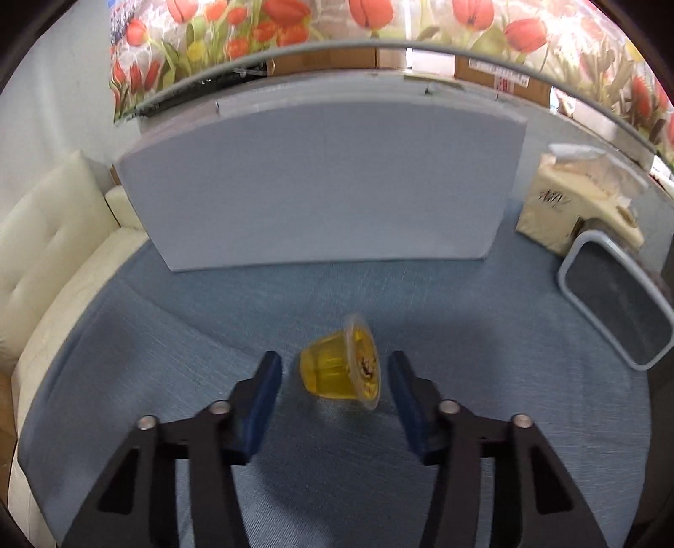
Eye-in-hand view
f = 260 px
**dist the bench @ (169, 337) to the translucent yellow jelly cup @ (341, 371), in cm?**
13.7 centimetres

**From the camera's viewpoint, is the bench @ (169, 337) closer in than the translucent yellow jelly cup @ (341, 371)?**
No

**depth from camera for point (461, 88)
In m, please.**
0.249 metres

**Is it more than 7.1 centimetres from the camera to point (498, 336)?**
Yes

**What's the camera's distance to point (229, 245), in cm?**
18.5 centimetres

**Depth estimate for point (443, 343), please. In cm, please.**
14.7 centimetres

